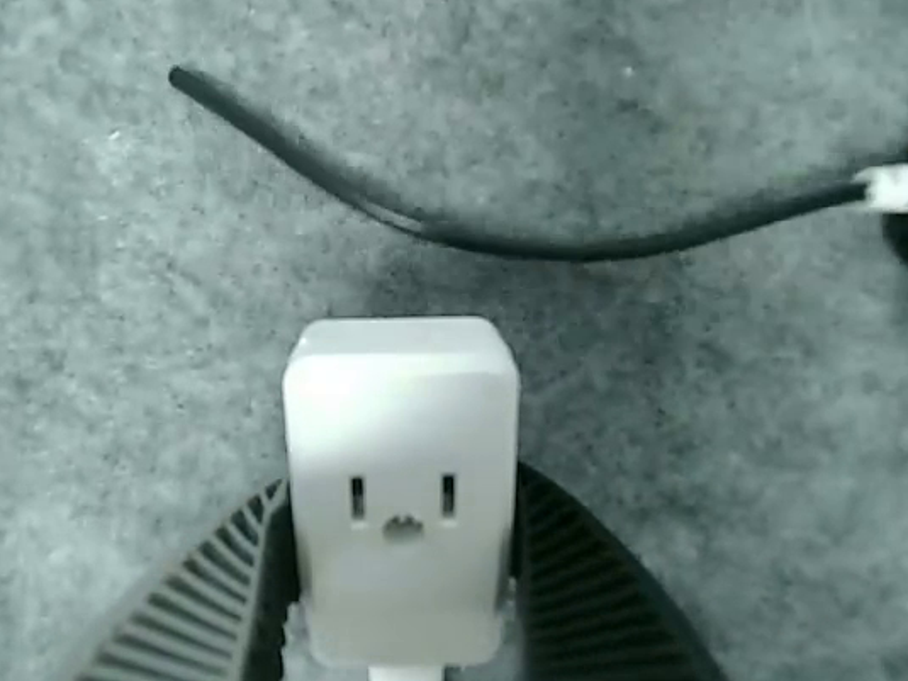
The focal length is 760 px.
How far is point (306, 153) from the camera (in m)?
0.14
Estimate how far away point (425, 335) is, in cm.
11.0
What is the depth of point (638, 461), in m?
0.14
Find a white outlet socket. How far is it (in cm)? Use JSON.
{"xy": [401, 413], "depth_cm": 10.3}
